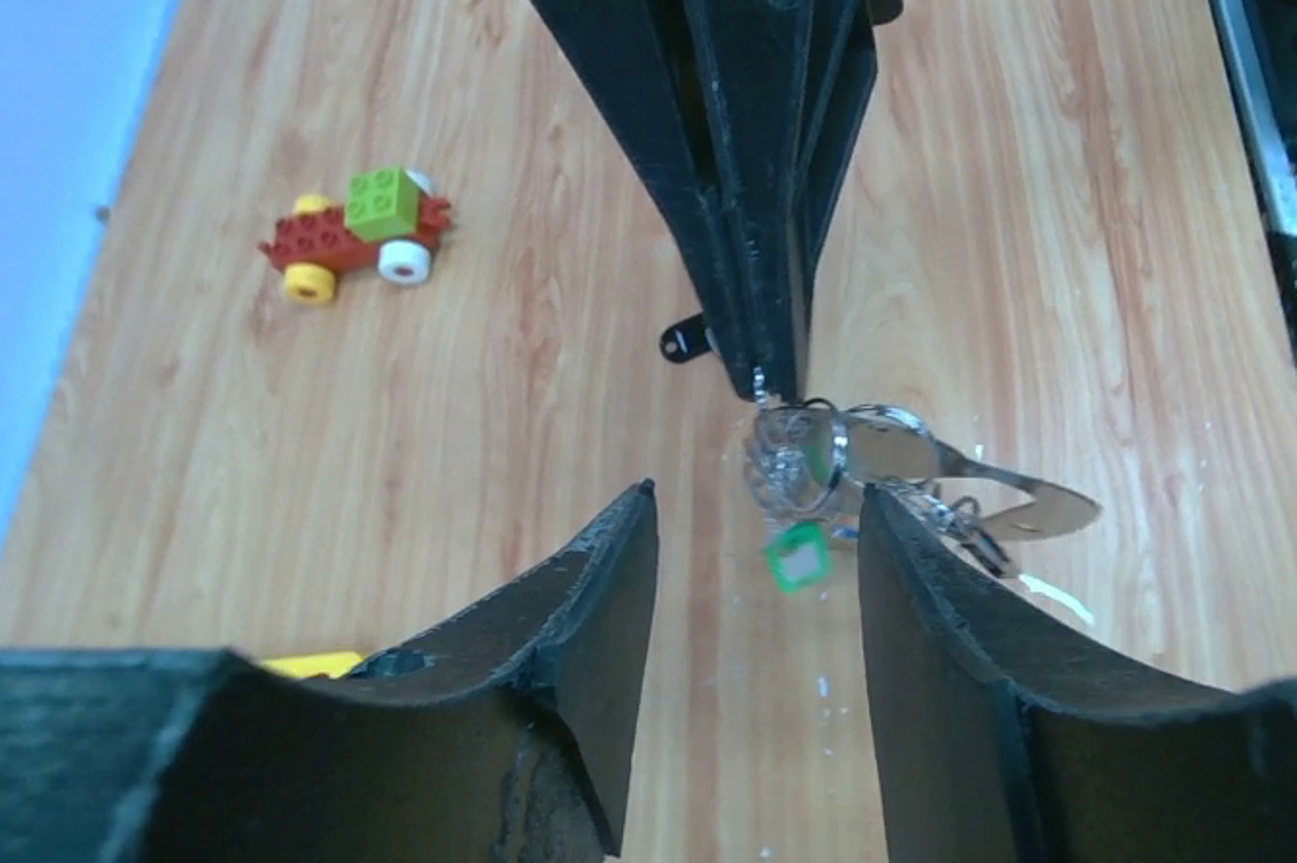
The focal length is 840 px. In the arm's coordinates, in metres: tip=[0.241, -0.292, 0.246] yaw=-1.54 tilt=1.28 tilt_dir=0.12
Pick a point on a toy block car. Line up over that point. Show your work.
Toy block car: pixel (378, 233)
Where the gripper would land: (907, 644)
Gap right in the picture ≈ -0.276 m
Gap up in the picture ≈ 0.220 m
Picture right, in the arm's axes = (cos(yaw), sin(yaw)) = (cos(-1.54), sin(-1.54)) = (0.031, -1.000)
Picture up, in the arm's axes = (-sin(yaw), cos(yaw)) = (1.000, 0.031)
Move = gap right * picture right + gap up * picture up = -0.276 * (0.031, -1.000) + 0.220 * (1.000, 0.031) = (0.211, 0.283) m
New position = tip + move = (0.241, -0.292) + (0.211, 0.283) = (0.452, -0.009) m
Distance to move = sqrt(0.211^2 + 0.283^2) = 0.353 m
Lined up before moving (within 0.02 m)? 0.353 >= 0.02, so no
